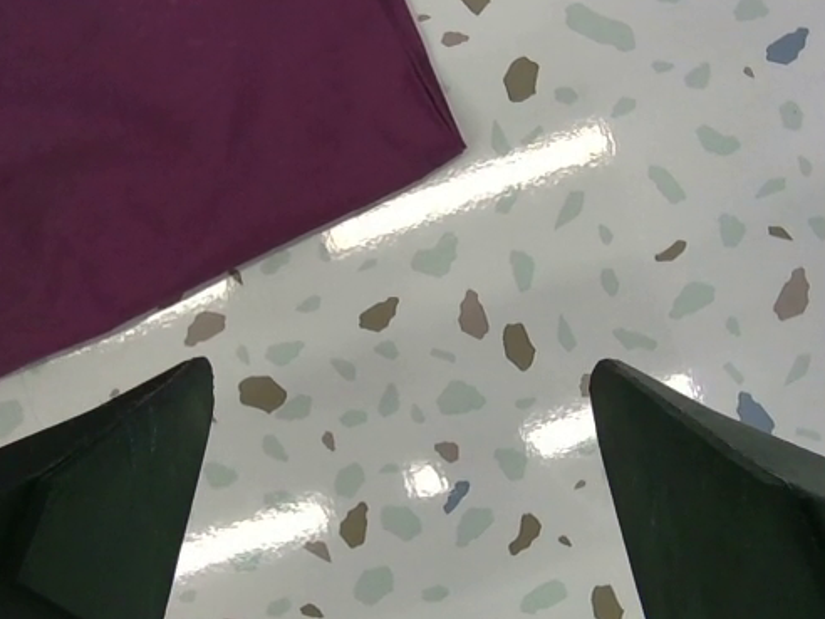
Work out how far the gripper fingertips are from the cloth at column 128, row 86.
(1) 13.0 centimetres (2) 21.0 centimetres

(2)

